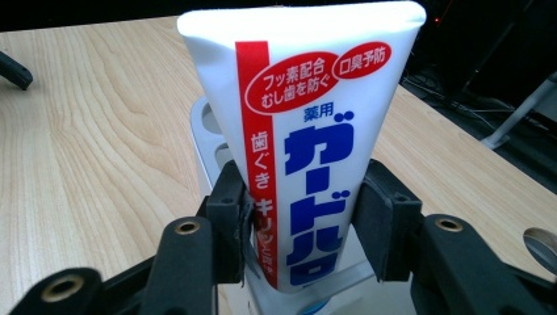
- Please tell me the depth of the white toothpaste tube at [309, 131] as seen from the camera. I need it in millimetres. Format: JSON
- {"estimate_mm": 65}
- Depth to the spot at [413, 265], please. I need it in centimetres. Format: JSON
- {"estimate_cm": 7.1}
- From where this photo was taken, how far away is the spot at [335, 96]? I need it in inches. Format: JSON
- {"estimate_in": 2.4}
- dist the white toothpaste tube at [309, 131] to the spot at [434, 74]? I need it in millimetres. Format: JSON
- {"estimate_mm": 1964}
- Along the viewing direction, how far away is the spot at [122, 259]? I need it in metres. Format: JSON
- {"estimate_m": 0.200}
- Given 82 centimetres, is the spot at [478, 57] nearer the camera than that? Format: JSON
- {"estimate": false}
